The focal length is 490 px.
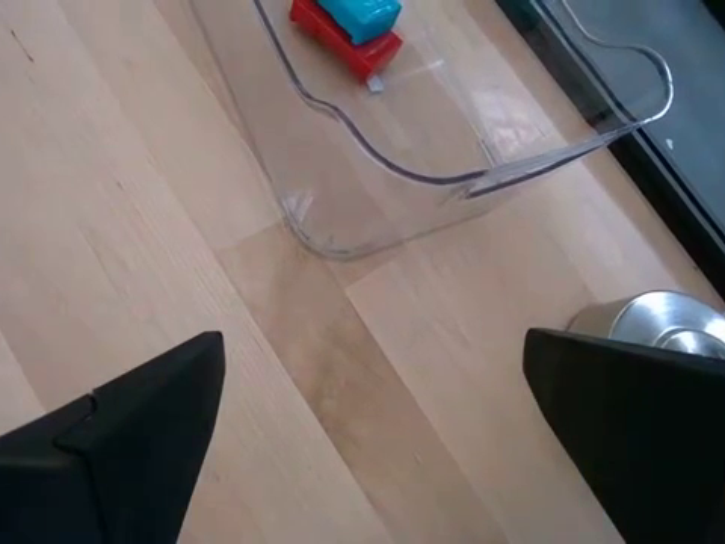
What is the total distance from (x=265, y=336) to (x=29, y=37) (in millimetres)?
194

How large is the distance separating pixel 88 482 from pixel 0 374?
176mm

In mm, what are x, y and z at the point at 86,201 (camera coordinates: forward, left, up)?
(223, 130, 33)

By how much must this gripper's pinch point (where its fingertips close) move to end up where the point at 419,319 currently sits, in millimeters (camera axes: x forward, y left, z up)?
(156, -26, -8)

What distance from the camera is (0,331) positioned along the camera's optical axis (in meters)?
0.19

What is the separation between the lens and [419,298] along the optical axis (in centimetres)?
27.0

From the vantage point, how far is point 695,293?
348mm

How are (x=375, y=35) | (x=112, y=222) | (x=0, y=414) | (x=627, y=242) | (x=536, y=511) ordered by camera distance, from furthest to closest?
(x=627, y=242) > (x=375, y=35) > (x=536, y=511) > (x=112, y=222) > (x=0, y=414)

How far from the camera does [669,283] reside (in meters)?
0.34

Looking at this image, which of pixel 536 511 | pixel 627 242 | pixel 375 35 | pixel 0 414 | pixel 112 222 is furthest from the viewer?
pixel 627 242

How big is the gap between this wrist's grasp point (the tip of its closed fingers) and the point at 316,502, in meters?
0.14

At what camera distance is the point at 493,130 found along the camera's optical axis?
0.33 meters

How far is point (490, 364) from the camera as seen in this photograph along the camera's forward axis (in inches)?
10.74

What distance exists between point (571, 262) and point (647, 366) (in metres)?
0.26

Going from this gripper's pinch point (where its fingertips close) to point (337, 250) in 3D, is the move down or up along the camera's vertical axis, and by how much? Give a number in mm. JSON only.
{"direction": "up", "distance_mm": 29}

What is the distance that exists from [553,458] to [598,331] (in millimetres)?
72

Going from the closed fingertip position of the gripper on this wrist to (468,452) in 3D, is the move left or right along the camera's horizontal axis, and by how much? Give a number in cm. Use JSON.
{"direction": "right", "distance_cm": 4.9}

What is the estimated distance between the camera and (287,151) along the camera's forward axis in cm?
27.0

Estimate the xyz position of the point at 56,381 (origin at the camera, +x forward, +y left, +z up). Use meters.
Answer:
(0.196, 0.127, -0.045)

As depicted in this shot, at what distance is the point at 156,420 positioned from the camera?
73mm

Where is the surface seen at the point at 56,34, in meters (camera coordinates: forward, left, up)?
(0.243, 0.159, 0.124)

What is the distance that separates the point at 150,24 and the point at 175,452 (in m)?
0.27

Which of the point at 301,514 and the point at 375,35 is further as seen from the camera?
the point at 375,35

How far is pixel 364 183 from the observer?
0.924ft

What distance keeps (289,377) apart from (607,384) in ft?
0.56

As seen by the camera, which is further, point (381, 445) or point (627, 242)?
point (627, 242)

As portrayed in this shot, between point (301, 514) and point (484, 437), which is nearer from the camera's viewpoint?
point (301, 514)
